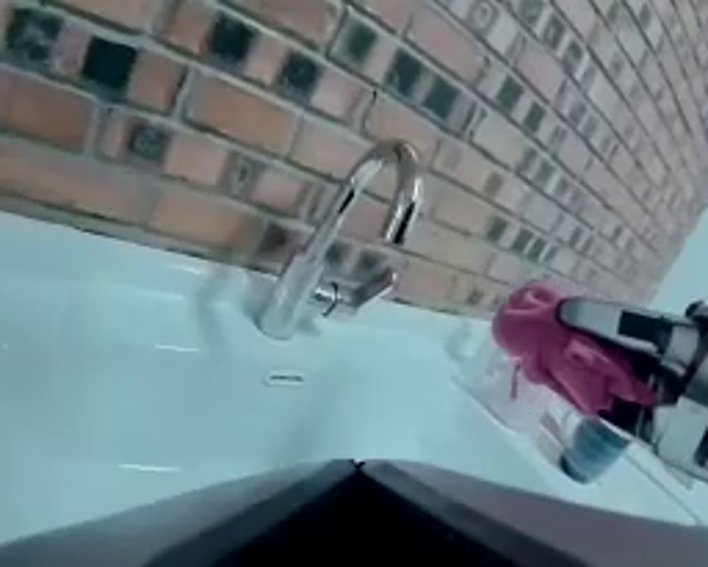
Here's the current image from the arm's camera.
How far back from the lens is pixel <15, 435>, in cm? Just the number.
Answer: 23.4
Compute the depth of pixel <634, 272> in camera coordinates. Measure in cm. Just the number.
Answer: 104.7
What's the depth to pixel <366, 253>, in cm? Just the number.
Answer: 58.6
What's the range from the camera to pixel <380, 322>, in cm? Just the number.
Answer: 63.9
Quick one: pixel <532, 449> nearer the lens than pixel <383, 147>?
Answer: no
